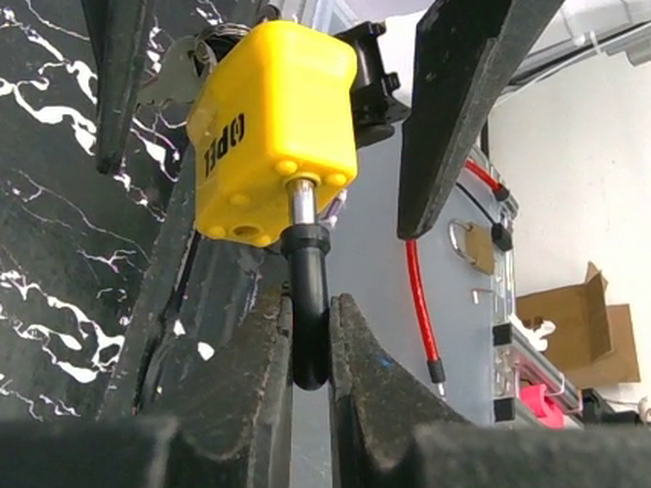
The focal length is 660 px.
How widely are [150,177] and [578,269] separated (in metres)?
2.44

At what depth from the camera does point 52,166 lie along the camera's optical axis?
0.42 meters

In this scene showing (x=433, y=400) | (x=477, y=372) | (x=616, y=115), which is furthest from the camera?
(x=616, y=115)

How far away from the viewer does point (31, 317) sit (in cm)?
38.2

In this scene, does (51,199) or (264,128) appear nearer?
(264,128)

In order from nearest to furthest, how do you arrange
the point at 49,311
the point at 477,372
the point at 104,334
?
the point at 49,311 → the point at 104,334 → the point at 477,372

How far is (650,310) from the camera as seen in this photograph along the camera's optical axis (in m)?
2.40

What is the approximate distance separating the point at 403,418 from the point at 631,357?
2.45m

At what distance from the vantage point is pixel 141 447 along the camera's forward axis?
3.4cm

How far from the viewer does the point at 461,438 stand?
34 millimetres

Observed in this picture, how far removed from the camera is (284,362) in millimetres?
101

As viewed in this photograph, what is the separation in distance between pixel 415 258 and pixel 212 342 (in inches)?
13.22

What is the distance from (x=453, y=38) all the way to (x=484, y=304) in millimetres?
792

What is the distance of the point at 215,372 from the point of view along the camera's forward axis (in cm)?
9.4

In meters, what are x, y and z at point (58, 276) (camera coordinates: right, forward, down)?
(-0.164, 0.403, 0.020)

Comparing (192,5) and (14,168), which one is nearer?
(14,168)

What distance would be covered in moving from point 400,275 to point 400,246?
3.7 centimetres

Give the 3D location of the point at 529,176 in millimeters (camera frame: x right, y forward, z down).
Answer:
(930, 3003, -310)

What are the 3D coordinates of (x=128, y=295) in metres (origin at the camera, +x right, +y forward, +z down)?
(-0.132, 0.443, 0.034)

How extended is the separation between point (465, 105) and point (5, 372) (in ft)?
1.03

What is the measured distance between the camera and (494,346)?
0.91 m

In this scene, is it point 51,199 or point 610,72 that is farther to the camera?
point 610,72

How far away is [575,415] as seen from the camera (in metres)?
1.06
